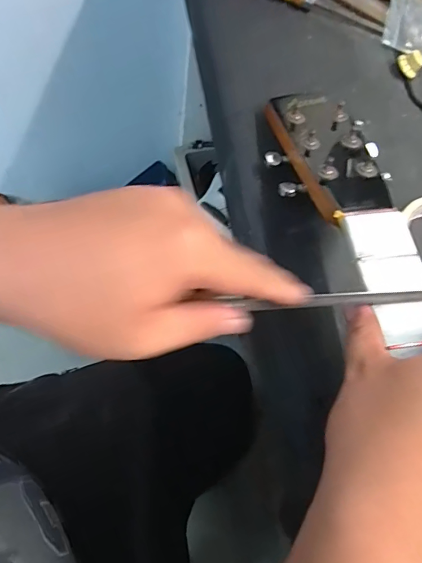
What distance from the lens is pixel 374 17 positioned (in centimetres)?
49.0

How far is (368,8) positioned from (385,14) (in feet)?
0.07

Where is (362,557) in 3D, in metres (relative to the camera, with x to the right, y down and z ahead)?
(0.067, 0.123, 0.178)

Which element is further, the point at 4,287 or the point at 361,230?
the point at 361,230

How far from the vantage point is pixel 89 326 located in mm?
201

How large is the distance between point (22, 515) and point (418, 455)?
0.964 feet

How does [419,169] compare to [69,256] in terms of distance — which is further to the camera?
[419,169]

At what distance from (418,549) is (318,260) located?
0.793 ft

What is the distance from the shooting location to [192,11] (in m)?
0.52

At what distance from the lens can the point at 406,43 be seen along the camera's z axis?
0.47 meters

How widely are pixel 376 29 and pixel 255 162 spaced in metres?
0.22

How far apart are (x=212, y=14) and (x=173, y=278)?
399 millimetres

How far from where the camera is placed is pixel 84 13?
77.9 cm

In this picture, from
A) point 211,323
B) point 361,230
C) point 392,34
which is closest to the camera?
point 211,323

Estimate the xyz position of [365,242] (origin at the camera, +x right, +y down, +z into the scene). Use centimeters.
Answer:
(10.6, -2.4, 30.1)

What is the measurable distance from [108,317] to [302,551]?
0.15 meters

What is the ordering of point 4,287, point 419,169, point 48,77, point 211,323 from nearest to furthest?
1. point 4,287
2. point 211,323
3. point 419,169
4. point 48,77

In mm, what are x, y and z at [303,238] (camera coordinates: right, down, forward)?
(80, -34, 379)

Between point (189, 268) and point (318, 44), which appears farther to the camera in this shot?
point (318, 44)

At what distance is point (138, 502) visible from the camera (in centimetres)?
49.5

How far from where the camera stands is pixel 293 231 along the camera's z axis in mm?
381

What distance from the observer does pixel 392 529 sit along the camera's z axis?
0.18 metres

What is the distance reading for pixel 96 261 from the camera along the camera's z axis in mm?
198
